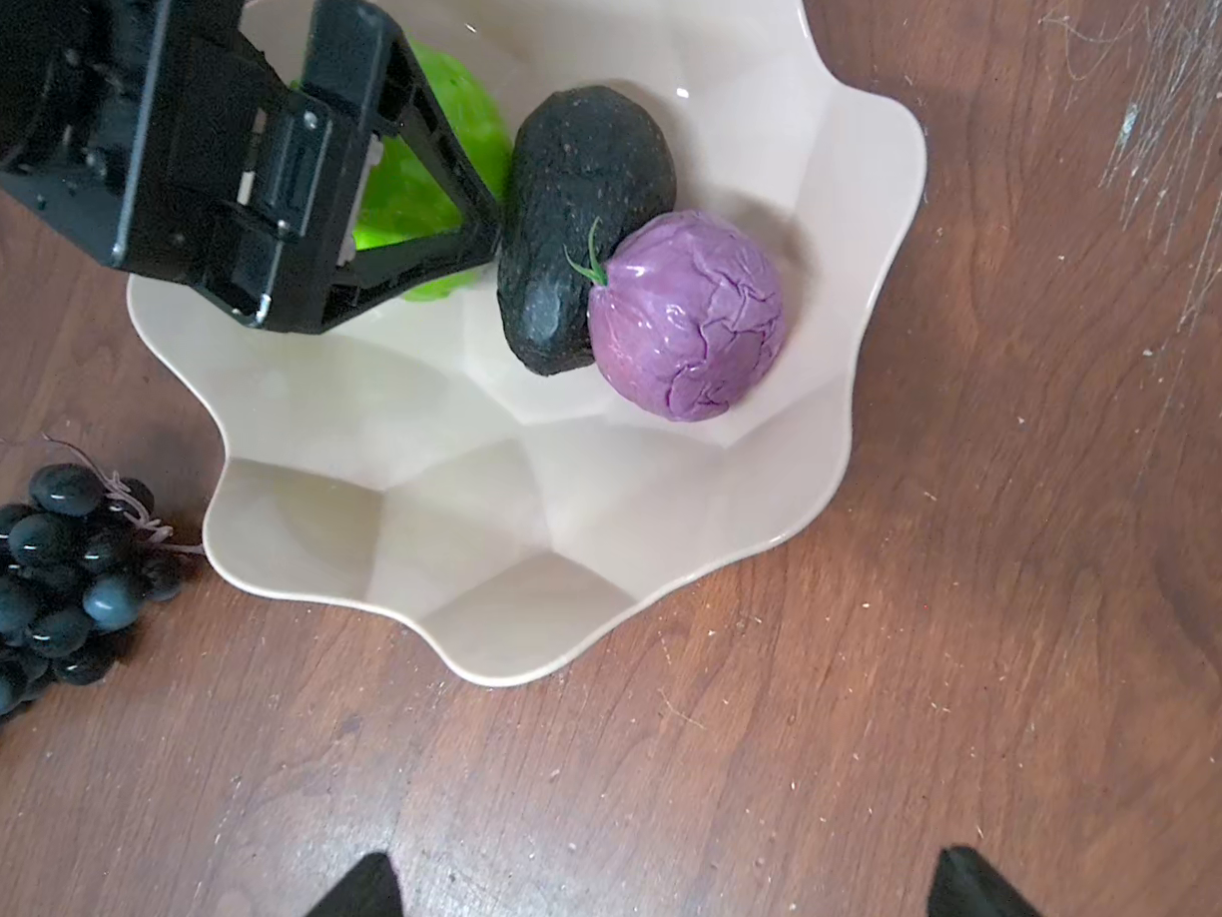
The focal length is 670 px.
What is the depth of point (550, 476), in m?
0.252
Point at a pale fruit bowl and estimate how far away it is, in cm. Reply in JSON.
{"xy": [534, 542], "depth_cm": 23.6}
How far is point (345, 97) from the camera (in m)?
0.158
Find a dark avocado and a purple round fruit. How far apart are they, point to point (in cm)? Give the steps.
Dark avocado: pixel (576, 221), depth ≈ 21.6 cm
Purple round fruit: pixel (686, 316), depth ≈ 19.6 cm
Offset in the image plane ≈ 4.8 cm
Depth offset = 21.6 - 19.6 = 2.0 cm
Distance = √(offset in the image plane² + depth offset²) = √(4.8² + 2.0²) = 5.2 cm
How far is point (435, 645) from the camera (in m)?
0.200
